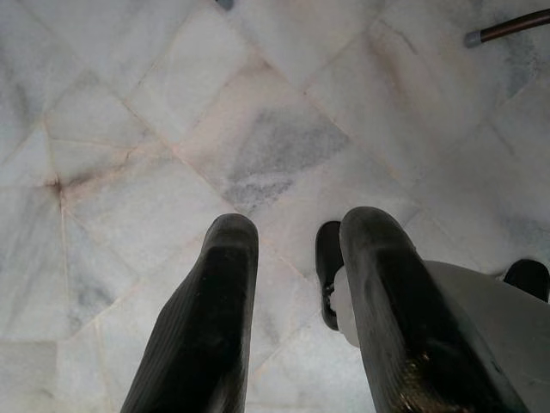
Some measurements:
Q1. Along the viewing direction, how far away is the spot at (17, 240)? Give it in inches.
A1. 27.1

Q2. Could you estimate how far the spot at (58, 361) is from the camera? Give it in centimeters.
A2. 68.1

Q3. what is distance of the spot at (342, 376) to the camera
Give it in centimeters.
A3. 64.8

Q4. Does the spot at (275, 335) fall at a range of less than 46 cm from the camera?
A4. No.

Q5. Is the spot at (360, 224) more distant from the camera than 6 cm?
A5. Yes.

